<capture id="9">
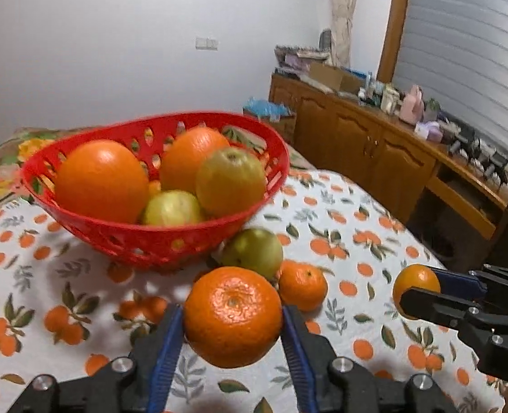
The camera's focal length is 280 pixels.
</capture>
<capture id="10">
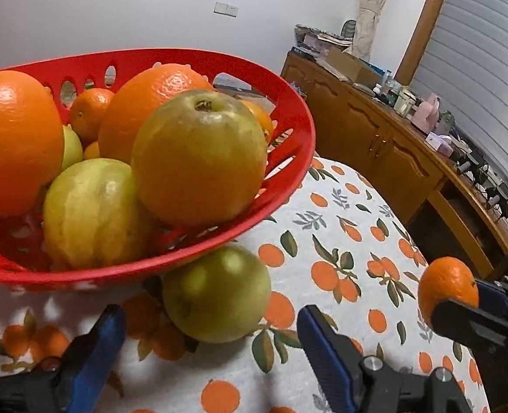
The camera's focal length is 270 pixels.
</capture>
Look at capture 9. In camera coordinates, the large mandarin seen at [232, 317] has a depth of 0.3 feet.
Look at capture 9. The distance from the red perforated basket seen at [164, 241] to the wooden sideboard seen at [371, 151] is 4.9 feet.
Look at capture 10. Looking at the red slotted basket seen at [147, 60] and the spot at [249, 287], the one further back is the red slotted basket seen at [147, 60].
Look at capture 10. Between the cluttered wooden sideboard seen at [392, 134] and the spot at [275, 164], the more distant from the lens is the cluttered wooden sideboard seen at [392, 134].
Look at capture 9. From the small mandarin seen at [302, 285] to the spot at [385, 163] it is 4.4 feet.
